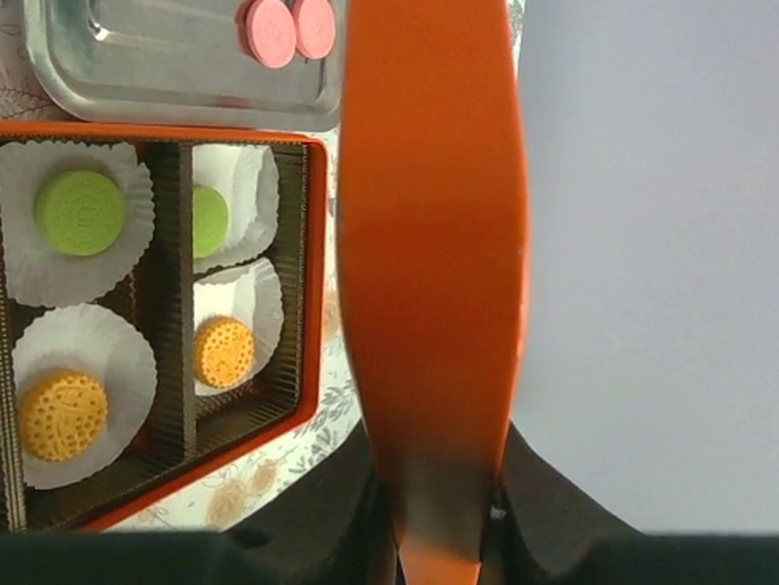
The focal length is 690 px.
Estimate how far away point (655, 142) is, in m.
0.862
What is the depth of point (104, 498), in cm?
36.2
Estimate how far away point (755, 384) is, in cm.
86.6
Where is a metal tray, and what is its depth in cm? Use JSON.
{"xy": [140, 58], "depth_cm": 38.1}
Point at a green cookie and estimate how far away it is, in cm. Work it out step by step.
Pixel: (78, 201)
Endpoints: (80, 171), (80, 255)
Apparent size = 255 - 171 = 84 px
Physical size ≈ 4.4 cm
Depth = focal length × physical size / apparent size = 690 × 4.4 / 84 = 36.1 cm
